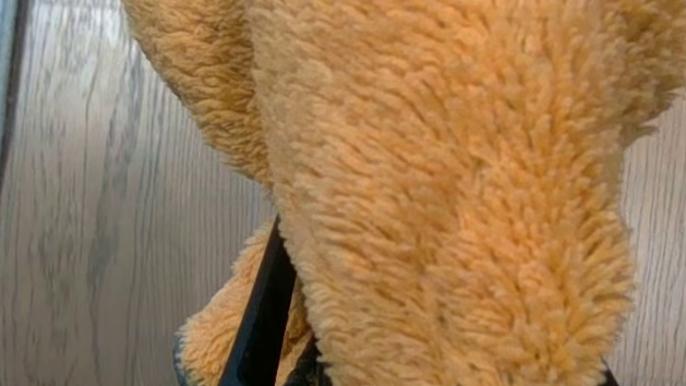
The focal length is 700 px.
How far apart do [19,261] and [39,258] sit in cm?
1.9

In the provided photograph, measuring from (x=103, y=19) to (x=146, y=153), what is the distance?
0.13 metres

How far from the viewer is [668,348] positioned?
2.047 feet

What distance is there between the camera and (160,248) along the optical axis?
0.62 meters

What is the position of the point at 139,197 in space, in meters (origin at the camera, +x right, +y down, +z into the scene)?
(-0.185, 0.004, 0.626)

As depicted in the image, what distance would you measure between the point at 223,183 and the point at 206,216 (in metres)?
0.03

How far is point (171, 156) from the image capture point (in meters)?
0.63

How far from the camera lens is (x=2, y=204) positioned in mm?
623

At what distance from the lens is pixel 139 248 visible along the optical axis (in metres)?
0.62

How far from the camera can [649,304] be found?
62.5 centimetres

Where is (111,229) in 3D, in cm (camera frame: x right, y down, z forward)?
(-20.9, 3.2, 62.3)

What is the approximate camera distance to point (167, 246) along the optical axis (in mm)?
622

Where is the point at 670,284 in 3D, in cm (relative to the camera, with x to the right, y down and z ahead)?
(29.3, 8.2, 63.0)

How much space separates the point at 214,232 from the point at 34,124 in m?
0.19

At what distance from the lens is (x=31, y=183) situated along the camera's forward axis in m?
0.62

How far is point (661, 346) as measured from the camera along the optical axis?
624 mm
